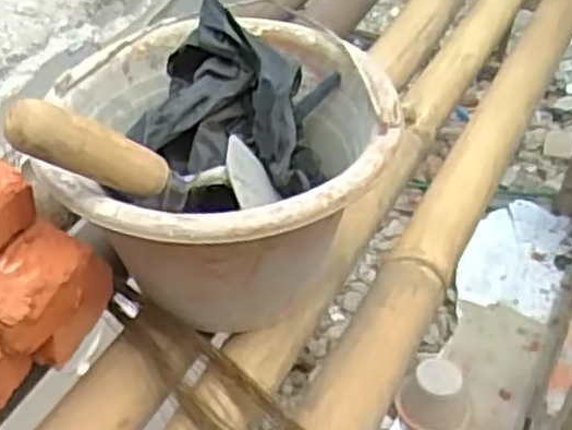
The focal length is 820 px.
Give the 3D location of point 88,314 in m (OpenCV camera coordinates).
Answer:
(-0.144, 0.072, 0.588)

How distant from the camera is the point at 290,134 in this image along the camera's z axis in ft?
1.99

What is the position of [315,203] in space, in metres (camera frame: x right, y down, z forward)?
(0.017, -0.007, 0.501)

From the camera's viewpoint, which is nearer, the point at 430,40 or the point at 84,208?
the point at 84,208

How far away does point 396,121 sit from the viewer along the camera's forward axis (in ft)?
1.82

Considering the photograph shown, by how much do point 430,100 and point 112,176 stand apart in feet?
1.50

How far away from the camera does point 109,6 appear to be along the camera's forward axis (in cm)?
135.6

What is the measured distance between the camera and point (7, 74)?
1.19m

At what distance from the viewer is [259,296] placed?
595 millimetres

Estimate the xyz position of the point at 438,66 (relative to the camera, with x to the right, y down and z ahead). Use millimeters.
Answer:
(164, -163, 903)

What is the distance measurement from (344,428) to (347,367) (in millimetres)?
45

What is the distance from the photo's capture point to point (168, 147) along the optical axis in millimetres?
584

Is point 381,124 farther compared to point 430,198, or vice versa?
point 430,198

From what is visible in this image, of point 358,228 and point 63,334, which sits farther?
point 358,228

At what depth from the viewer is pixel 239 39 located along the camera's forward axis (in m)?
0.59

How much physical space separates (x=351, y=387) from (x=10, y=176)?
290 mm

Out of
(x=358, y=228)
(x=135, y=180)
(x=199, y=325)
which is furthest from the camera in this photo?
(x=358, y=228)

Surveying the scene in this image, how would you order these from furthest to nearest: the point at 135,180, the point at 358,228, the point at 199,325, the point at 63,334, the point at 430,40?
the point at 430,40
the point at 358,228
the point at 199,325
the point at 63,334
the point at 135,180

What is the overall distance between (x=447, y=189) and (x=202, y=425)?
32.1cm

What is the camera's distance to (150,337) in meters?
0.62

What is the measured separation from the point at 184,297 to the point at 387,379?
0.17m

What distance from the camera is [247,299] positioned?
59.8cm

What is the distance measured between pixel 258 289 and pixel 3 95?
2.489 feet
